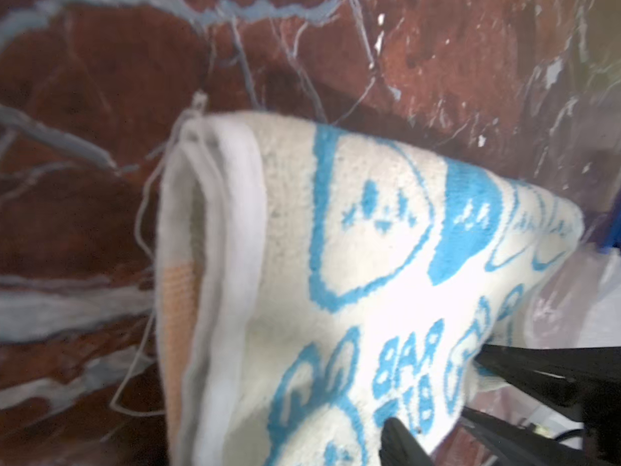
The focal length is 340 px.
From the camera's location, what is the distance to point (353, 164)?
0.077m

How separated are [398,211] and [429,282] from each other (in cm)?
4.3

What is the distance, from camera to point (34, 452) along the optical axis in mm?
65

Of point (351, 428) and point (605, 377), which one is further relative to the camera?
point (605, 377)

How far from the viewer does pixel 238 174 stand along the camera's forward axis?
0.057 metres

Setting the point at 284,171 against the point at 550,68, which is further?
the point at 550,68

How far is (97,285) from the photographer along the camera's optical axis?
0.066 meters

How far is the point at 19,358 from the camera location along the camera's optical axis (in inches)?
2.36

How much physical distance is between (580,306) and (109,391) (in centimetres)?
65.0

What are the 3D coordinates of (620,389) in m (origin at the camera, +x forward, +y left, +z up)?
(0.183, -0.161, -0.076)

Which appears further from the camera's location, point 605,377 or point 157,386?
point 605,377

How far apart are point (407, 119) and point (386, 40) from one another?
0.026 meters

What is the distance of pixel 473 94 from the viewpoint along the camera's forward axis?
0.146 meters

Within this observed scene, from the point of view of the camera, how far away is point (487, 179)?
0.431 feet

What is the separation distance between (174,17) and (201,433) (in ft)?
0.253

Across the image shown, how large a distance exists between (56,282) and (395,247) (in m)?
0.082

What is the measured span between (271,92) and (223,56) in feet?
0.046

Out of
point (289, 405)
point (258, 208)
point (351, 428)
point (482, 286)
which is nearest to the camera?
point (258, 208)

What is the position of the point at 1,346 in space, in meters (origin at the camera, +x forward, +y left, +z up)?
(0.057, 0.056, -0.019)

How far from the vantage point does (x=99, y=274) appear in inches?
2.59

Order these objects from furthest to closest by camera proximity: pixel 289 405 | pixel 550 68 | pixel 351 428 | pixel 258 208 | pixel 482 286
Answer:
pixel 550 68, pixel 482 286, pixel 351 428, pixel 289 405, pixel 258 208

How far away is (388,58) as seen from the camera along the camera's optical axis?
4.19 inches

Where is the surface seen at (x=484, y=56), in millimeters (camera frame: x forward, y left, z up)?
(143, -69, 66)
